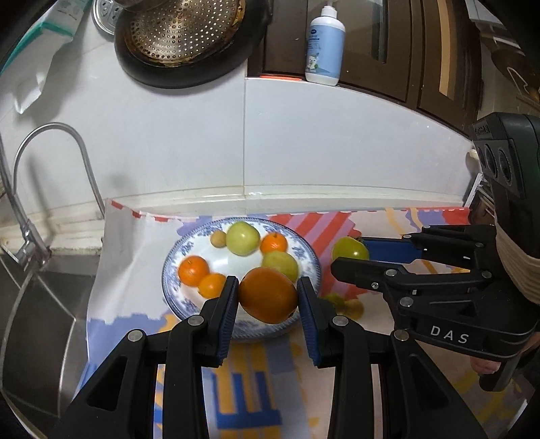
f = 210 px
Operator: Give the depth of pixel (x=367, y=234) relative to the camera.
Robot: Roughly 367mm.
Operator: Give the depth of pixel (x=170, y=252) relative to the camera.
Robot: Roughly 285mm.
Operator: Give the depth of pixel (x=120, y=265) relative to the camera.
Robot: Roughly 259mm.
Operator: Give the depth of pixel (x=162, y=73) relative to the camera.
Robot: Roughly 193mm.
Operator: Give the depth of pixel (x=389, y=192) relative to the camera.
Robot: Roughly 409mm.
